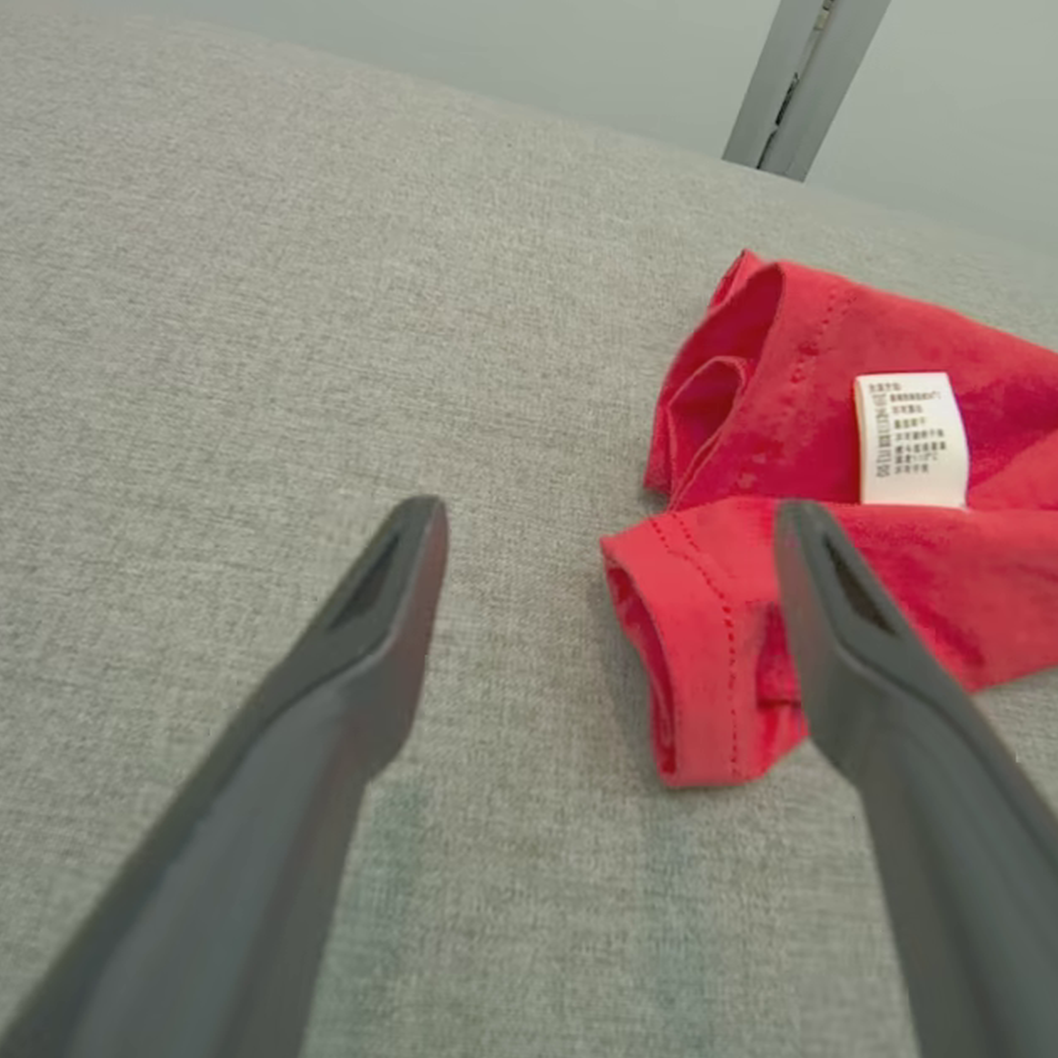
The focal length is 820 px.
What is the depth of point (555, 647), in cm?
16.8
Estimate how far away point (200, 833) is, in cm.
6.4
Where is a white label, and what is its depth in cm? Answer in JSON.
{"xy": [902, 400], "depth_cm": 17.6}
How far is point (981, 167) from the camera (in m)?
0.682
